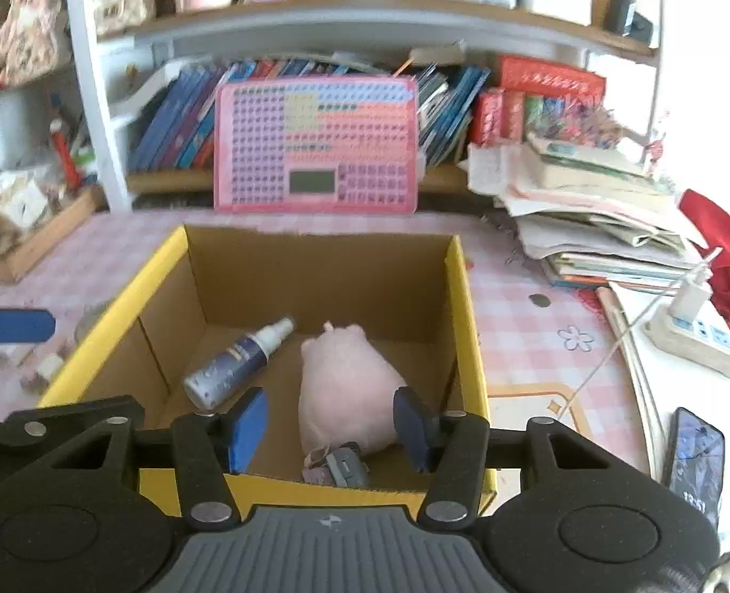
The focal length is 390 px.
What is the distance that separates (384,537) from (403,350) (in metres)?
0.33

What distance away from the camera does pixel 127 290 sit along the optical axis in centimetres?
25.0

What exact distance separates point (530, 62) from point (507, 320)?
0.47 meters

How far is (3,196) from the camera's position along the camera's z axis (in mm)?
456

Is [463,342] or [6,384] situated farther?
[6,384]

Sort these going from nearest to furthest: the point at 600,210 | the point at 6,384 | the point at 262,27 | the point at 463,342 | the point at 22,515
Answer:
1. the point at 22,515
2. the point at 463,342
3. the point at 6,384
4. the point at 600,210
5. the point at 262,27

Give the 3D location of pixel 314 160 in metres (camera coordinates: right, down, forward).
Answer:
(-0.074, -0.206, 0.580)

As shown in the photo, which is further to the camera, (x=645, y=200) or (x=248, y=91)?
(x=248, y=91)

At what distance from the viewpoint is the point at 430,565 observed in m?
0.04

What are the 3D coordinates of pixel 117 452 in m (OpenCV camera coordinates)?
(-0.049, 0.032, 0.065)

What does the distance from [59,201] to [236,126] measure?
382mm

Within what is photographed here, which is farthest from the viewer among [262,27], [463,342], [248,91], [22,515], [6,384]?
[262,27]

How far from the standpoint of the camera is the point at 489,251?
52.7 cm

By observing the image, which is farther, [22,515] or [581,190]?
[581,190]

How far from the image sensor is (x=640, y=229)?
1.337 feet

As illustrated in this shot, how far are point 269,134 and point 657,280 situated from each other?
0.59 metres

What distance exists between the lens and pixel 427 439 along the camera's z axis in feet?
0.31

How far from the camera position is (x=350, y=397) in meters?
0.24

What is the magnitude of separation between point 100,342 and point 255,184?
0.42m

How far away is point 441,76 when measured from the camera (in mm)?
575

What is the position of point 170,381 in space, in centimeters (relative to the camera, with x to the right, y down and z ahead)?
(-16.9, 7.5, 31.6)

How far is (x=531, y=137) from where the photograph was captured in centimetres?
56.5

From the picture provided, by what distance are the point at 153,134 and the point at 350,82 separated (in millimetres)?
381
